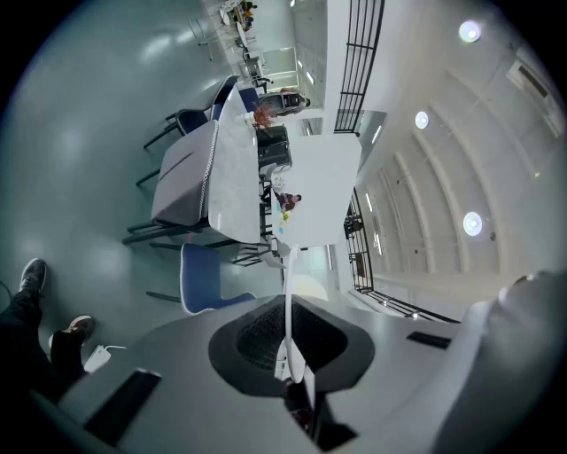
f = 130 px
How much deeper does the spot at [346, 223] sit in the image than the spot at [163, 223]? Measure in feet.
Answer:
14.8 ft.
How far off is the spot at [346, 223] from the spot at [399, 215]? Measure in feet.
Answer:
It comes to 9.4 ft.
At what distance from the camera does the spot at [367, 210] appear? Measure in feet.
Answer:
23.2 ft or so.
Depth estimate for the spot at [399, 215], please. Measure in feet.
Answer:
It's roughly 16.7 ft from the lens.
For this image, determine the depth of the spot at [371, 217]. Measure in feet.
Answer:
Close to 23.0 ft.
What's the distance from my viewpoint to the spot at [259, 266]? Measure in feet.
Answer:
Around 10.6 ft.
